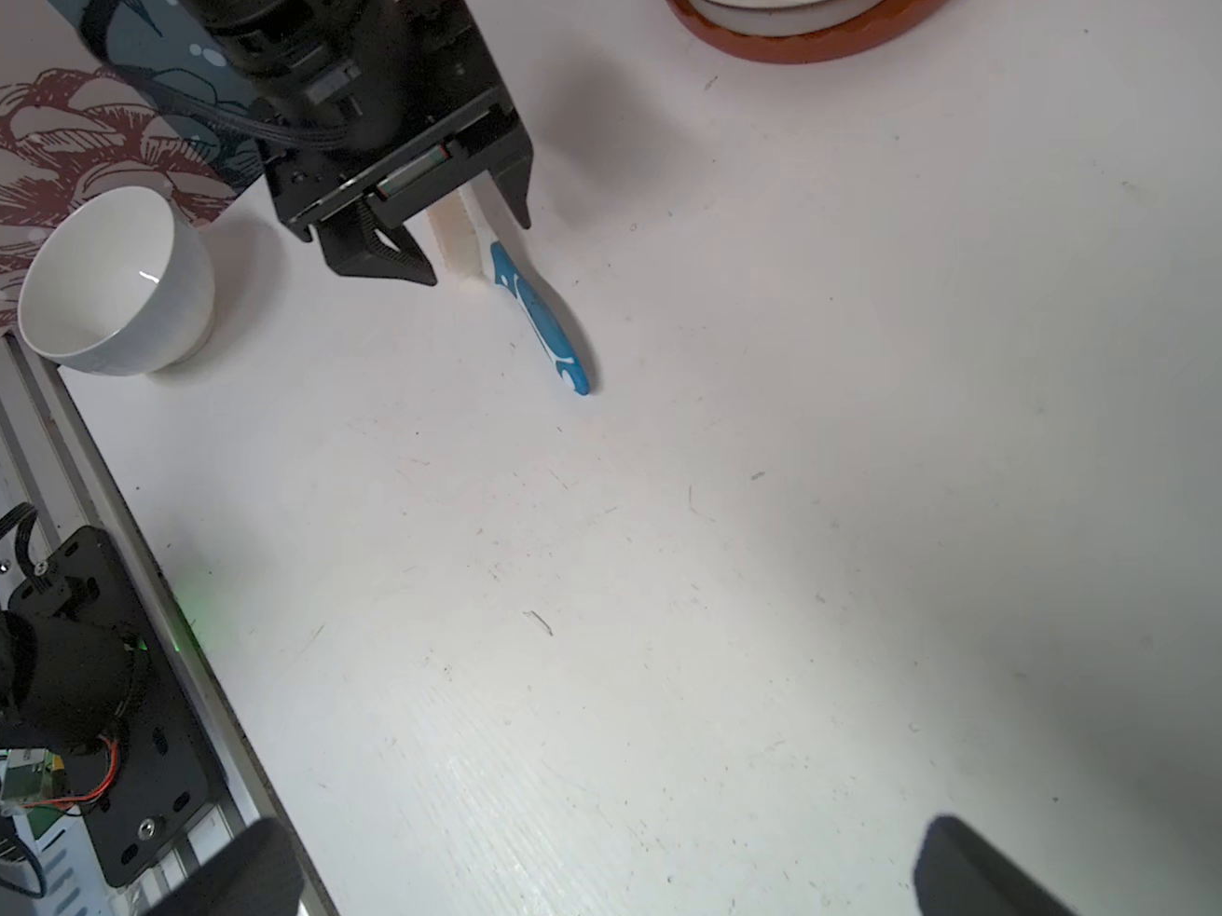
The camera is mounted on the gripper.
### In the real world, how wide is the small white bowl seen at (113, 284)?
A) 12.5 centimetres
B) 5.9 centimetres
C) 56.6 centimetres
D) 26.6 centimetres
A

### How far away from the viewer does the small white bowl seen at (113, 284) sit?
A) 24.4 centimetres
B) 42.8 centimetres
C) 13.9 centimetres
B

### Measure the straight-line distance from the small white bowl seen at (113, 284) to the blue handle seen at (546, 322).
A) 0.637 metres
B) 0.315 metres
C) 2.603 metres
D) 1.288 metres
B

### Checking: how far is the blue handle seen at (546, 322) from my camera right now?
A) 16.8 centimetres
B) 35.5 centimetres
B

